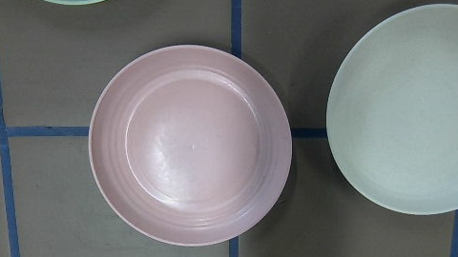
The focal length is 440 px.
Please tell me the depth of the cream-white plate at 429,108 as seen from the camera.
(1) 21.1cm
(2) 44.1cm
2

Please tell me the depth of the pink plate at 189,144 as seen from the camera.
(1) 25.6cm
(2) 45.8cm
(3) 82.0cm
2

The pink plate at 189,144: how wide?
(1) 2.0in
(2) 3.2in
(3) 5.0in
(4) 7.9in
4

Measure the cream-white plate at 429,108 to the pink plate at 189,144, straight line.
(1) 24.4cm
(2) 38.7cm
1

